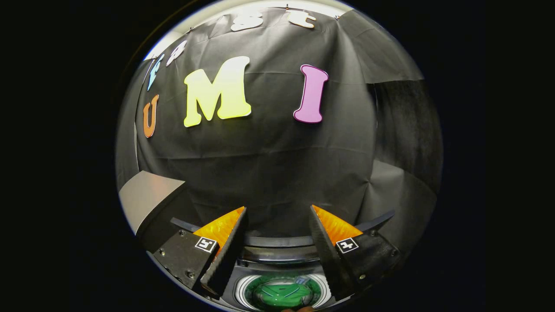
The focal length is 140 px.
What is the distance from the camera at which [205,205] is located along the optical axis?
0.611 metres

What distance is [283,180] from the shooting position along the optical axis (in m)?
0.591

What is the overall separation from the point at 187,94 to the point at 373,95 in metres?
0.851

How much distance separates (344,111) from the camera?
0.513 meters

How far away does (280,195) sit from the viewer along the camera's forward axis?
61.1 centimetres

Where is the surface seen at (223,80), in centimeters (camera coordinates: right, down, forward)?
(-23.6, -35.6, 44.3)

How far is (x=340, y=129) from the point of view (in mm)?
533

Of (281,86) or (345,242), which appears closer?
(345,242)

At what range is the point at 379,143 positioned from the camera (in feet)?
1.682

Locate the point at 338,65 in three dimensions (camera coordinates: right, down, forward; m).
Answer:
(0.261, -0.488, 0.457)

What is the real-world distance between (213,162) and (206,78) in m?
0.433

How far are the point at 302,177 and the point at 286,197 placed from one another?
0.131 m

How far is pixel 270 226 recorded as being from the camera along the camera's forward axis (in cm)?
65.6

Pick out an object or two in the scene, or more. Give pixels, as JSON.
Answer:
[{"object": "green garment", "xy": [281, 294]}, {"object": "grey flat panel", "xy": [148, 199]}, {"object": "washing machine", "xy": [278, 242]}]

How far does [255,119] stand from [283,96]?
0.496 feet

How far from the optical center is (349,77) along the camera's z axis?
1.535ft

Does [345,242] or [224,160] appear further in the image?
[224,160]
